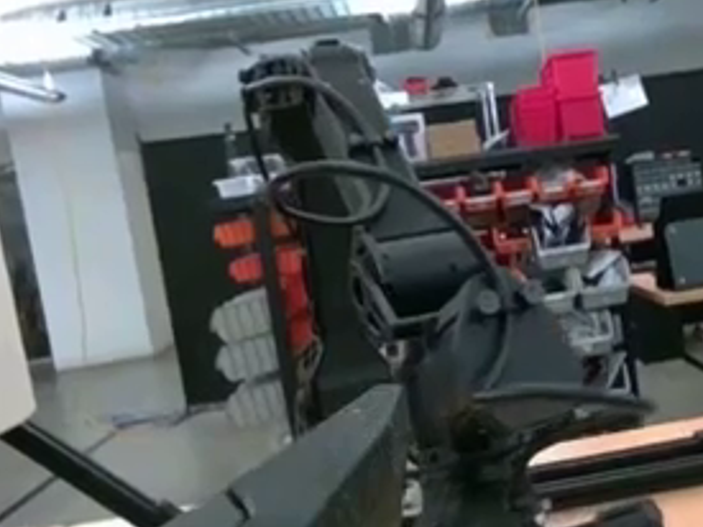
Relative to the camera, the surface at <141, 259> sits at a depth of 5.42 meters.
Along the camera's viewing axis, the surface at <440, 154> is 2.40 meters out.
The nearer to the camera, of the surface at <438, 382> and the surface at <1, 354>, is the surface at <438, 382>.
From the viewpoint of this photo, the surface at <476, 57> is 5.08 meters away.
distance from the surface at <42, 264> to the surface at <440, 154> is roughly 3.75 meters
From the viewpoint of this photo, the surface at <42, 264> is 5.45 meters away.
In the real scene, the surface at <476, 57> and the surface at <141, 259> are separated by 2.43 meters, point to point.
